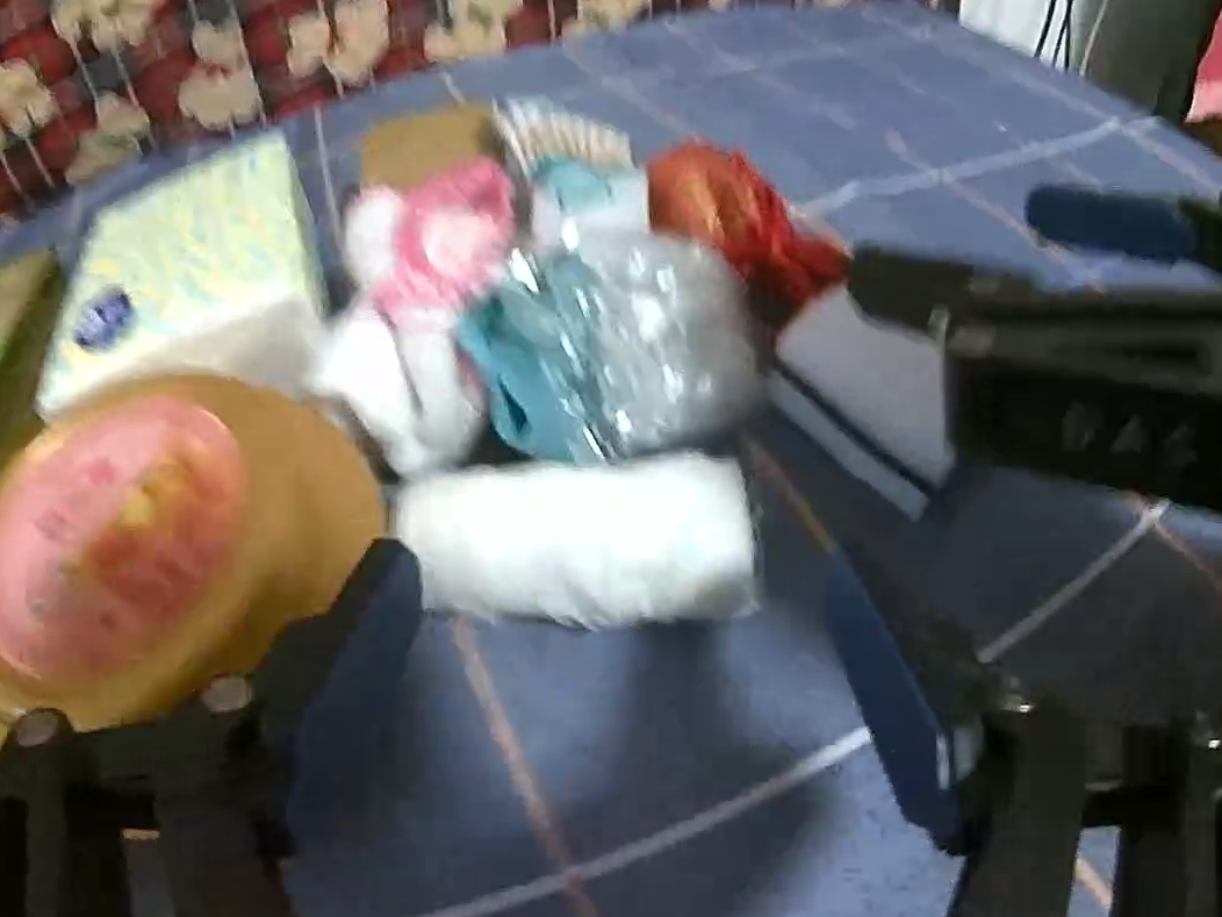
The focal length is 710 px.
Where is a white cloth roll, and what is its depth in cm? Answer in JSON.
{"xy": [648, 541], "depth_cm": 14.4}
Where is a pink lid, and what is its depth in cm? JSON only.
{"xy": [100, 546], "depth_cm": 11.9}
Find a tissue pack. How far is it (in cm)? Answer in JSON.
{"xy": [196, 273], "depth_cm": 18.8}
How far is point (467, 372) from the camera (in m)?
0.17
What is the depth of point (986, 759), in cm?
6.2
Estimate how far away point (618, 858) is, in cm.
11.9
